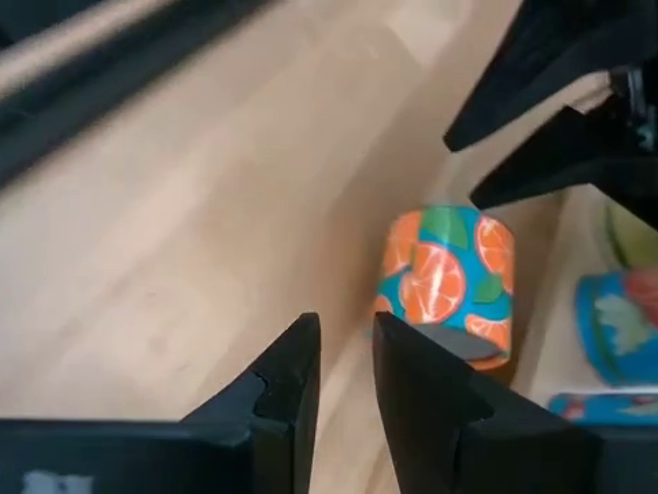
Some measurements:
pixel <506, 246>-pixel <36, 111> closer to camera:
pixel <36, 111>
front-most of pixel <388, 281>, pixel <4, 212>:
pixel <4, 212>
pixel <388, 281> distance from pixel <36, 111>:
173 mm
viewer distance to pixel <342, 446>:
211 mm
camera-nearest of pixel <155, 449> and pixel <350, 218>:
pixel <155, 449>
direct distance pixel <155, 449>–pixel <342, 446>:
194 mm
